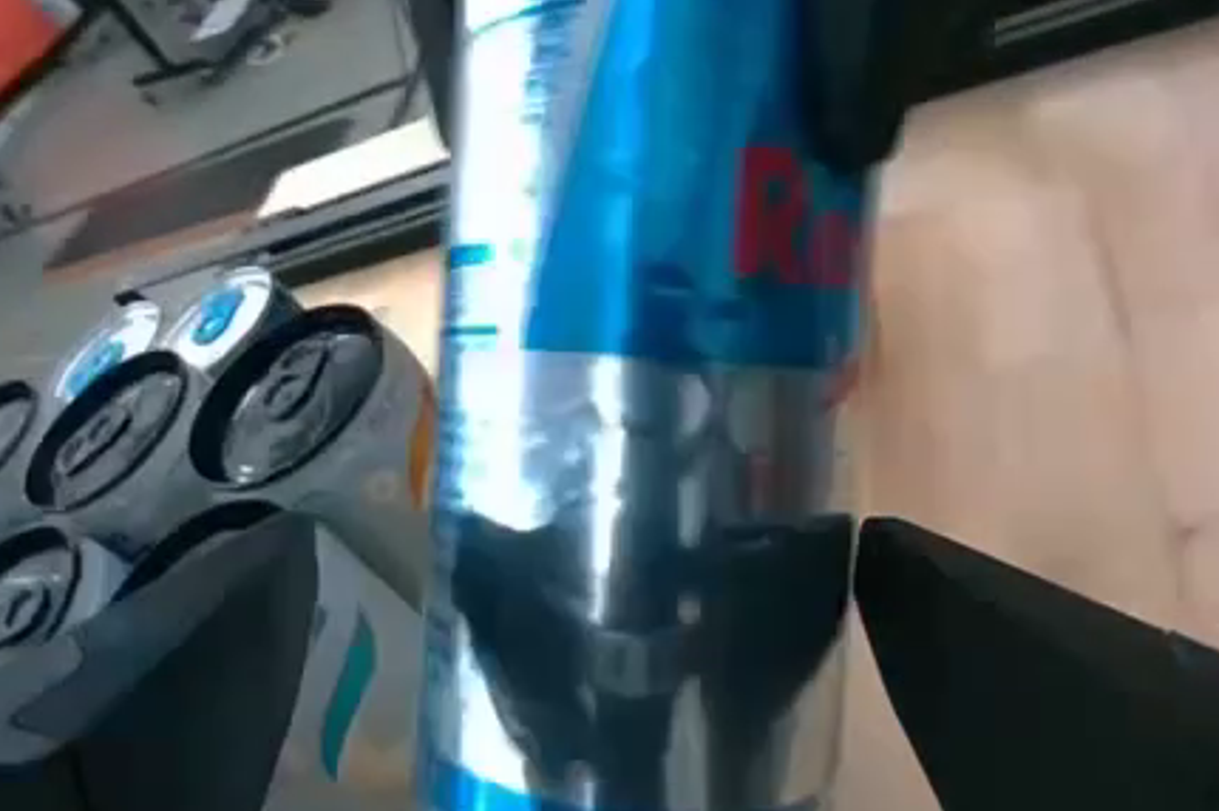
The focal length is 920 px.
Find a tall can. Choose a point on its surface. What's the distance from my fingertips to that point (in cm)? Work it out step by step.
Where the fingertips would meet: pixel (589, 554), depth ≈ 11.0 cm
Tall can: pixel (644, 528), depth ≈ 9.2 cm
Forward = object depth − fingertip depth = 9.2 − 11.0 = -1.8 cm
Right of the fingertips ≈ 0.4 cm
Down from the fingertips ≈ -0.6 cm
Straight-line distance = √(forward² + right² + down²) = √((-1.8)² + 0.4² + (-0.6)²) = 1.9 cm
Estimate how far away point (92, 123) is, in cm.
455.0
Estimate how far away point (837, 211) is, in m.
0.096
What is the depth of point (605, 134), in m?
0.093
